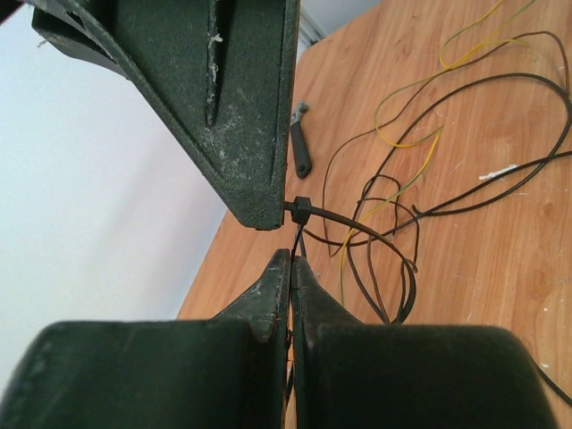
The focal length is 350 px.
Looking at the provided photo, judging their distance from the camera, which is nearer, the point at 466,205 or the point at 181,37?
the point at 181,37

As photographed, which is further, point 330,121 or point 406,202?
point 330,121

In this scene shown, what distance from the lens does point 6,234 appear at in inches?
16.04

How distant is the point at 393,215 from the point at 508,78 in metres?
0.15

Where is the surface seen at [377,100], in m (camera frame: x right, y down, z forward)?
(0.103, -0.140, 0.415)

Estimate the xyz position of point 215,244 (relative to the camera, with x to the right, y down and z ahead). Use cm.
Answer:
(-11.6, 4.1, 53.4)

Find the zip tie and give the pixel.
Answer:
(303,211)

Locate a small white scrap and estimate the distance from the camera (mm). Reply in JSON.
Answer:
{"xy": [499, 172], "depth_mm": 251}

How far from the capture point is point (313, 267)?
13.66 inches

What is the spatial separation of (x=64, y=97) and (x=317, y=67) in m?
0.39

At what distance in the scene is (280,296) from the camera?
9.5cm

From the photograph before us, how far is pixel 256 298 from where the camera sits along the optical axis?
94 mm

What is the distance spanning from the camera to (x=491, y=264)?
22.2 centimetres

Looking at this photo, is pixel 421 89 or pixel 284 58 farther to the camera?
pixel 421 89

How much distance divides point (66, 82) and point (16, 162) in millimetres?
124

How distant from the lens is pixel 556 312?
18.5cm

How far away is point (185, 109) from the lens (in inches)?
4.19

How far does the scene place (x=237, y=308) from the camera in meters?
0.09

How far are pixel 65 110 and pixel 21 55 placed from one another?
0.07 meters
